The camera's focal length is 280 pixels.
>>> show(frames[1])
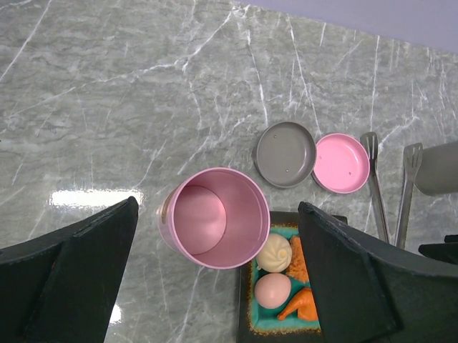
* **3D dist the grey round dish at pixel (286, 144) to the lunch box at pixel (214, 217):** 18 centimeters.
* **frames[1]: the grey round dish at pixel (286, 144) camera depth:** 49 centimeters.
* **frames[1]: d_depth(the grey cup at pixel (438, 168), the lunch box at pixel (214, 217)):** 11 centimeters.
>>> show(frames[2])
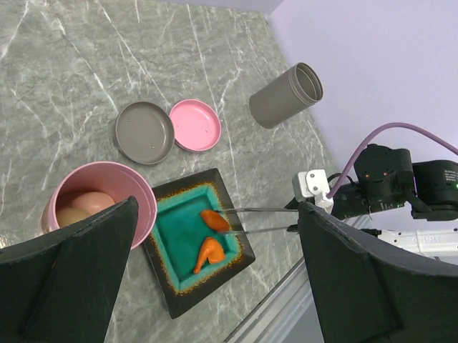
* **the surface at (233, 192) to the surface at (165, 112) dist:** 23 centimeters.
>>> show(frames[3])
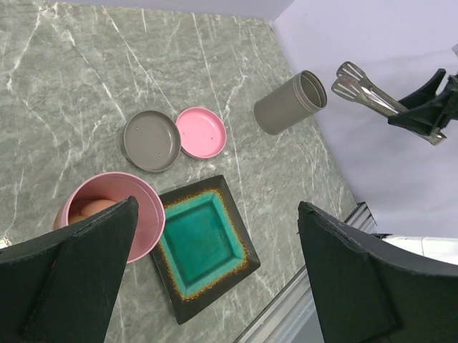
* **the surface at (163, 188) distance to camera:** 52 centimeters.
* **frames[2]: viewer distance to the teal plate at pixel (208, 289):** 49 centimeters.
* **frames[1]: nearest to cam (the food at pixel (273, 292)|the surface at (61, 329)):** The surface at (61, 329).
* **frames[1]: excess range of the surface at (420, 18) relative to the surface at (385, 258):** 53 centimeters.
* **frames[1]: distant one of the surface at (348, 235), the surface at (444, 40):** The surface at (444, 40).
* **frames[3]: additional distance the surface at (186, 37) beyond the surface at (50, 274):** 60 centimeters.
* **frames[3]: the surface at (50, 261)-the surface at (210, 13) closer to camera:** The surface at (50, 261).
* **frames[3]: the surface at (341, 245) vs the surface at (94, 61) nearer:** The surface at (341, 245).
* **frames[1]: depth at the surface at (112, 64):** 43 centimeters.
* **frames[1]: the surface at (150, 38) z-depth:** 46 centimeters.
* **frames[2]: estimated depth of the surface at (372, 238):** 10 centimeters.
